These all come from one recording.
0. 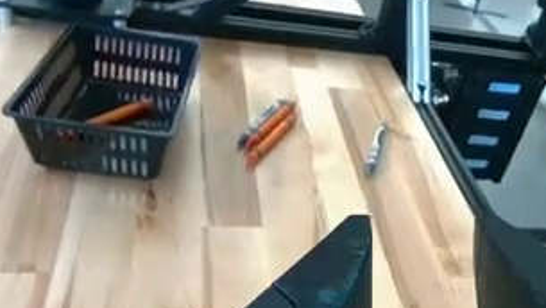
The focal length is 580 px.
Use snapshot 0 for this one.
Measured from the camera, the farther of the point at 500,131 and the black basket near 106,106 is the point at 500,131.
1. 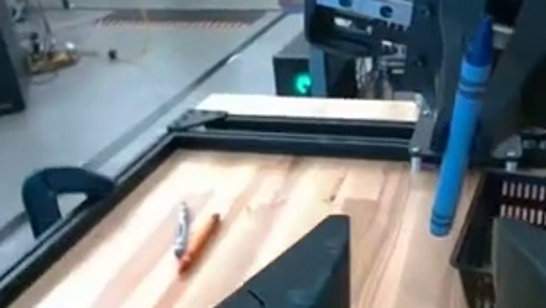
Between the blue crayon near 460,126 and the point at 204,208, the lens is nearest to the blue crayon near 460,126.
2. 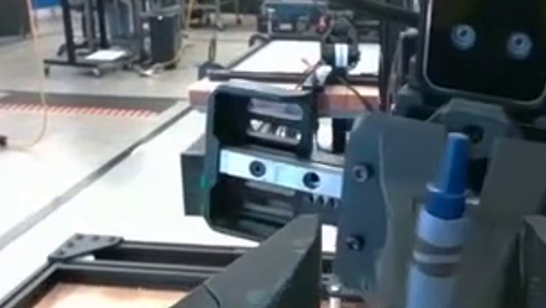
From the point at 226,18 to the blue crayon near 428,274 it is 6034 mm.
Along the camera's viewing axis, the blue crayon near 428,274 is 120 mm out.
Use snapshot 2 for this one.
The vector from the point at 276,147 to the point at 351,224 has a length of 46 mm.
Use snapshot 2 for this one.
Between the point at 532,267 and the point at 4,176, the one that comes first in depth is the point at 532,267.
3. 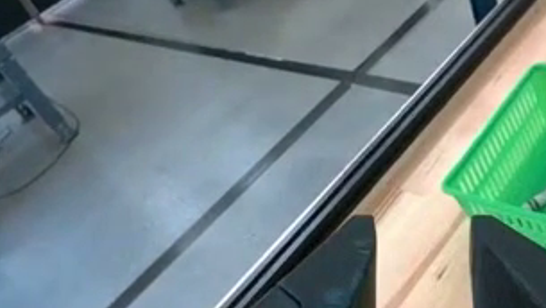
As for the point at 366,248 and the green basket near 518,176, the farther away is the green basket near 518,176.
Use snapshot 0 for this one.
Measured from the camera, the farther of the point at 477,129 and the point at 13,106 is the point at 477,129.
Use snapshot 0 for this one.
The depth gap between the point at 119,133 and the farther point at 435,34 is 316 mm.
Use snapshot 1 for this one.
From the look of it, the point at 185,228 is 603 mm from the camera.
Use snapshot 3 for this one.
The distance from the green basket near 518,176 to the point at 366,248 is 384 mm.
